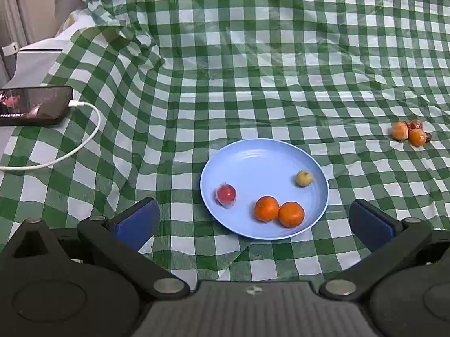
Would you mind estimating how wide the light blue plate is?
20.2 cm

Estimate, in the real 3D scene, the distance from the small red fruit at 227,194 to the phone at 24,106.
32.6 cm

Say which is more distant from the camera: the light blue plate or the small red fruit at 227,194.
the light blue plate

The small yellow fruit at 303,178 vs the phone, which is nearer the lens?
the phone

